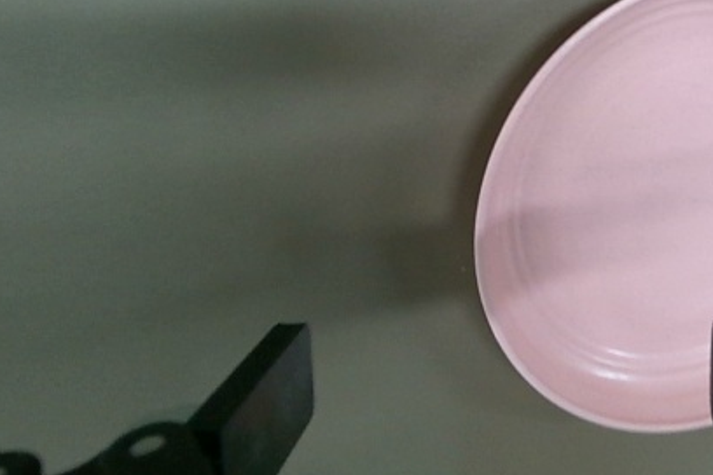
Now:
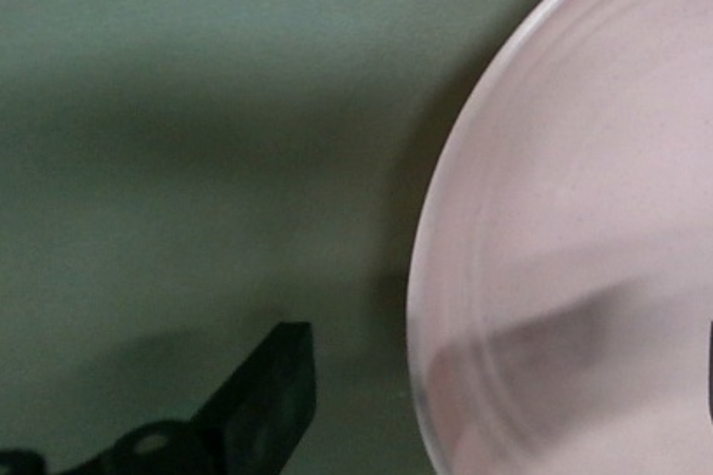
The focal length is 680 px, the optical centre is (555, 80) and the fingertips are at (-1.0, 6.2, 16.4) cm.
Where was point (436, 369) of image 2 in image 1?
[487, 231]
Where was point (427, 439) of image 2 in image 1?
[477, 271]
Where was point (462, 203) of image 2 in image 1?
[520, 139]
